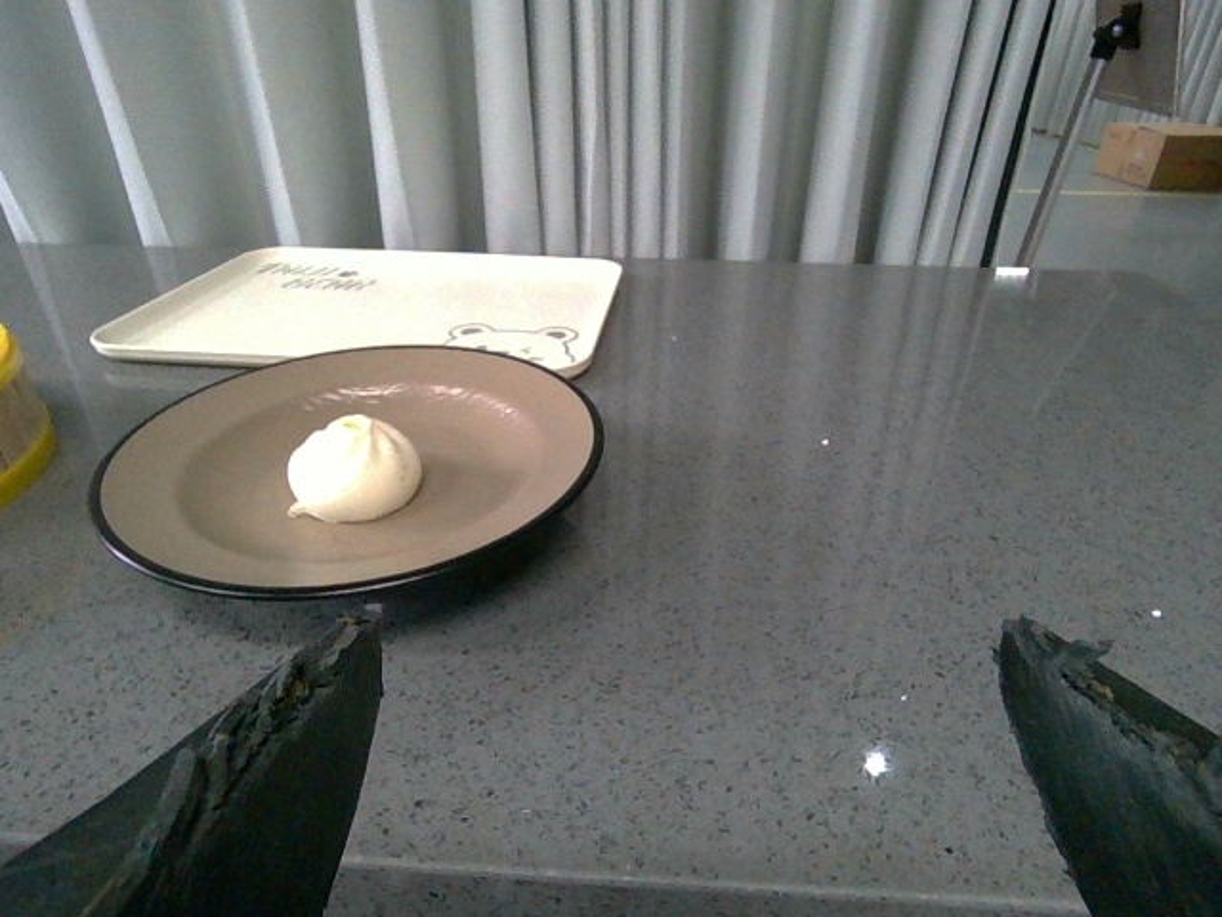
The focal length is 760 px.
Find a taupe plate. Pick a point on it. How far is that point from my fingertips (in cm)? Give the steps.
Where the fingertips would meet: pixel (671, 639), depth ≈ 10.0 cm
Taupe plate: pixel (188, 497), depth ≈ 33.5 cm
Forward = object depth - fingertip depth = 33.5 - 10.0 = 23.5 cm
Right of the fingertips ≈ -19.6 cm
Down from the fingertips ≈ -0.9 cm
Total distance = √(forward² + right² + down²) = √(23.5² + (-19.6)² + (-0.9)²) = 30.6 cm
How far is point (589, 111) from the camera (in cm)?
71.9
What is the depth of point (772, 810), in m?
0.240
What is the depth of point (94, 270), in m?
0.763
